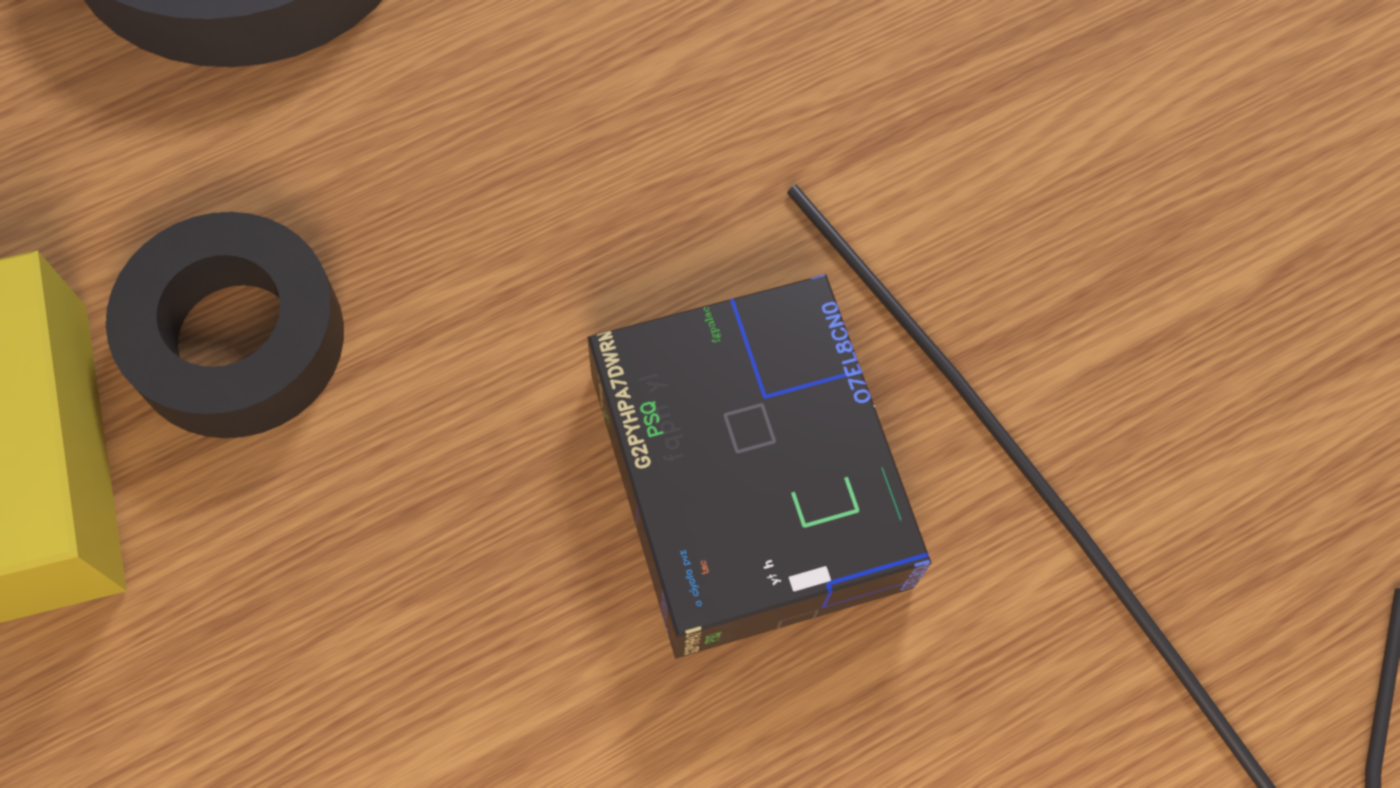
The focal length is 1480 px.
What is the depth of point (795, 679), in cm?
37.6
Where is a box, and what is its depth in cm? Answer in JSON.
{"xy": [754, 465], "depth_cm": 36.6}
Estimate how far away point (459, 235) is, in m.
0.42
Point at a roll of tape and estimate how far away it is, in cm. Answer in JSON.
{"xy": [202, 272], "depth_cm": 39.8}
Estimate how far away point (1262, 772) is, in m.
0.37
